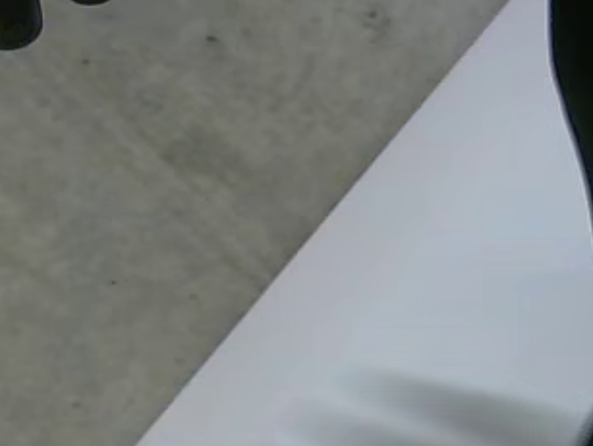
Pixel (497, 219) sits 359 millimeters from the camera.
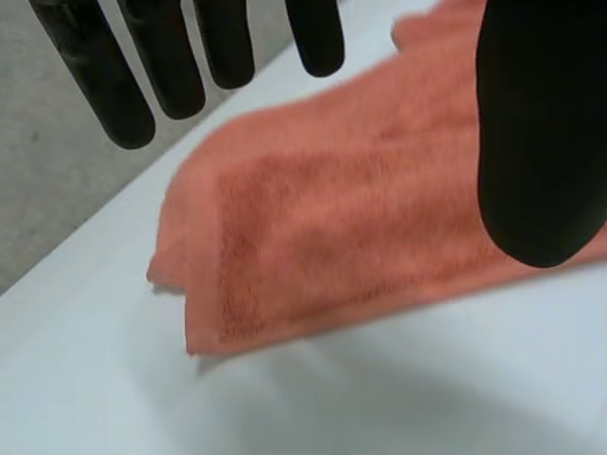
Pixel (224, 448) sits 213 millimeters from the camera.
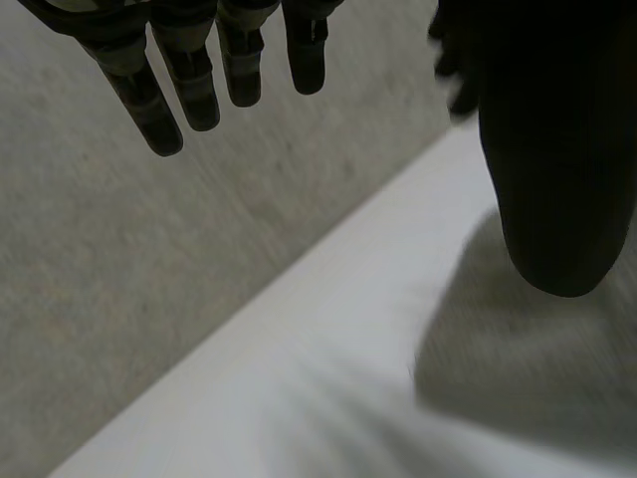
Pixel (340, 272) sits 537 millimeters from the camera.
